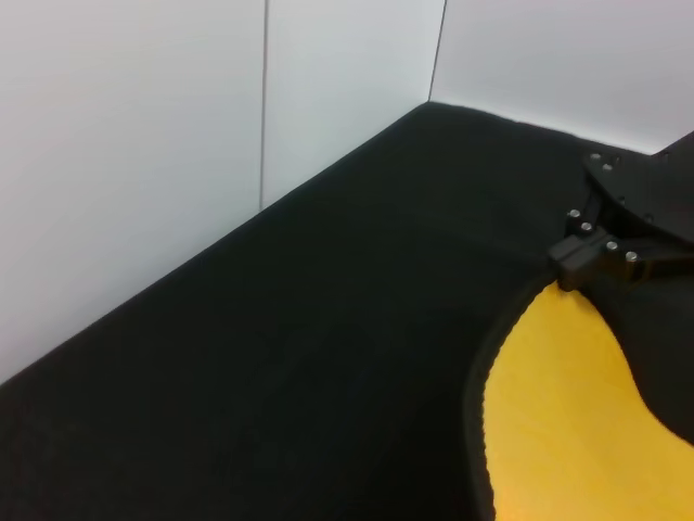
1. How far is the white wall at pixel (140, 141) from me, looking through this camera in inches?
16.9 inches
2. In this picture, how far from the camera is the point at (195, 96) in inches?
18.2 inches
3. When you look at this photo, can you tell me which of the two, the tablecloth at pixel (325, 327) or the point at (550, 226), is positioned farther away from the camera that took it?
the point at (550, 226)
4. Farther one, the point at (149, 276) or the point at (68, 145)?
the point at (149, 276)
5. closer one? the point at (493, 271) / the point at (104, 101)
the point at (104, 101)
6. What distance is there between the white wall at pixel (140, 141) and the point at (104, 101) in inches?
1.7 inches
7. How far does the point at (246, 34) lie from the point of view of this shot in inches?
19.2 inches
